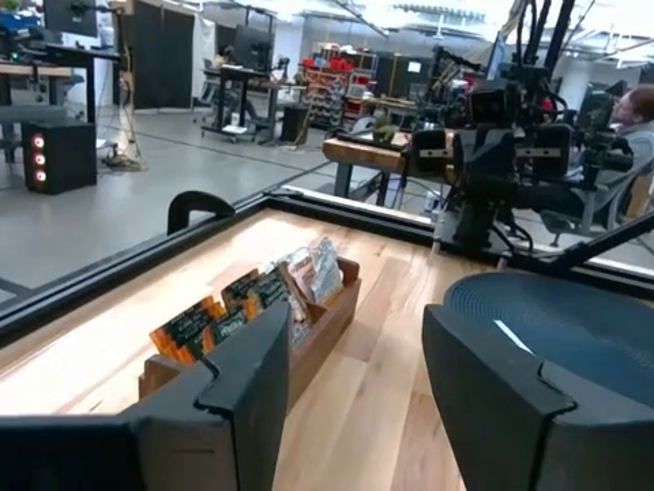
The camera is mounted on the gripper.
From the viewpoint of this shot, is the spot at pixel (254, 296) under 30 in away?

yes

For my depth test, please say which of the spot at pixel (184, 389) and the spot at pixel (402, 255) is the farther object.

the spot at pixel (402, 255)

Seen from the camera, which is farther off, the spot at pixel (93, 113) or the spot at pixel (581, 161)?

the spot at pixel (93, 113)

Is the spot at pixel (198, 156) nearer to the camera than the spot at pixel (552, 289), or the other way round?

the spot at pixel (552, 289)

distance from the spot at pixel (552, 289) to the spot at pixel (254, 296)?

20 in

